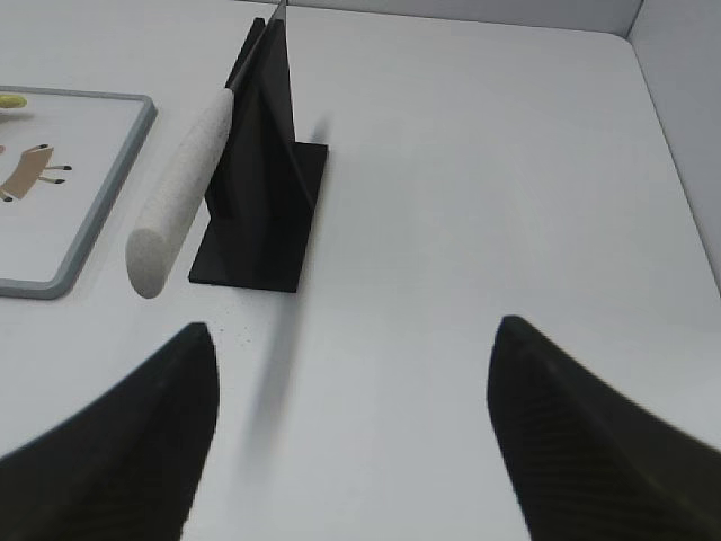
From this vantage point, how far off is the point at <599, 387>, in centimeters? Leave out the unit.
9.0
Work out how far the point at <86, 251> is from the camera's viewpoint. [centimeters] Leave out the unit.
40.5
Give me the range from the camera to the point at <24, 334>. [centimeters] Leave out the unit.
36.3
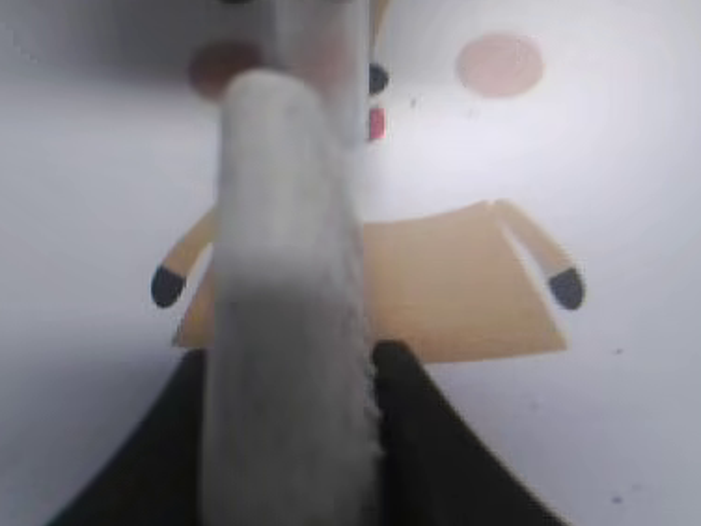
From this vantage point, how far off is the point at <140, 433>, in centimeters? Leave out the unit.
9.6
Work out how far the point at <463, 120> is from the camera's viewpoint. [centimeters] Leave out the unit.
14.3
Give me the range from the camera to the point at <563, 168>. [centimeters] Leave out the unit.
14.2
